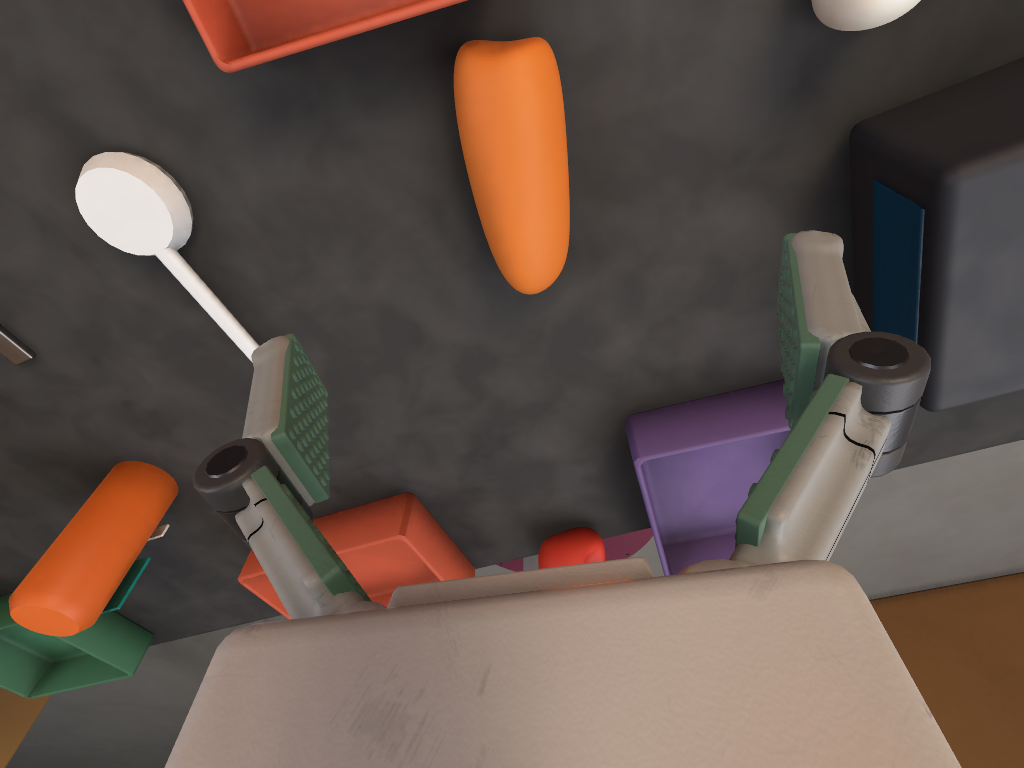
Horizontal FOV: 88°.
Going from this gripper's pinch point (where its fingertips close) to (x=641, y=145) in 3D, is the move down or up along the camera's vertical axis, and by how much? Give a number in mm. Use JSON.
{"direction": "up", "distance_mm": 116}

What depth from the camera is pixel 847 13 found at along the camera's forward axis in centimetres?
22.2

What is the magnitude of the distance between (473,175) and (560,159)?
0.045 m

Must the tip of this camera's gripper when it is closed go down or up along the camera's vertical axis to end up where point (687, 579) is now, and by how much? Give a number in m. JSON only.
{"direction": "down", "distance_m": 0.040}

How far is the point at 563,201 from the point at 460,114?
2.62 inches

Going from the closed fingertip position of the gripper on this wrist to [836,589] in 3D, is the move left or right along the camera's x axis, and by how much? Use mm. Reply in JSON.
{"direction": "right", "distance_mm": 28}

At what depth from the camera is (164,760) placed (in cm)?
305.2

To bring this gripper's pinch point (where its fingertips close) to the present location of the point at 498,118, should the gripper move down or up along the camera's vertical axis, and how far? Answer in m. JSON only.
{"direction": "up", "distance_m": 0.105}

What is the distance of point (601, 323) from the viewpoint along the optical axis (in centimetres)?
37.1

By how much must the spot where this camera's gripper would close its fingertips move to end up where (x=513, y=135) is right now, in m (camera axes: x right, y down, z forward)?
(-0.005, -0.098, 0.092)

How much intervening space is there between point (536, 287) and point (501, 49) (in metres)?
0.116

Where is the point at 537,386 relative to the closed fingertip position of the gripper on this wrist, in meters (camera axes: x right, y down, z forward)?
(0.014, 0.021, 0.250)

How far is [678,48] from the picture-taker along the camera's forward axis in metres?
0.269

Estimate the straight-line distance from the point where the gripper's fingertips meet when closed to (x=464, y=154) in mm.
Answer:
156

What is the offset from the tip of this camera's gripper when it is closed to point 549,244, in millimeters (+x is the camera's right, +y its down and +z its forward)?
(15, -56, 128)

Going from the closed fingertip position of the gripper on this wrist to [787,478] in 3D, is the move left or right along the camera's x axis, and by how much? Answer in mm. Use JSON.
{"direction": "right", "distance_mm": 37}

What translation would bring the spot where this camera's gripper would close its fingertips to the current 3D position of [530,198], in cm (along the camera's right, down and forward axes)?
(0.4, -7.4, 10.9)

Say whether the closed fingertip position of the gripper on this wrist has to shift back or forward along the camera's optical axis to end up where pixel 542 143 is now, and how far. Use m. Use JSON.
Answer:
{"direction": "forward", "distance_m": 0.097}

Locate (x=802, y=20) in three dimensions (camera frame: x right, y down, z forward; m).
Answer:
(0.143, -0.179, 0.261)

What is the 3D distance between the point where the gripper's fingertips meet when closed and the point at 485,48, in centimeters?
16.3
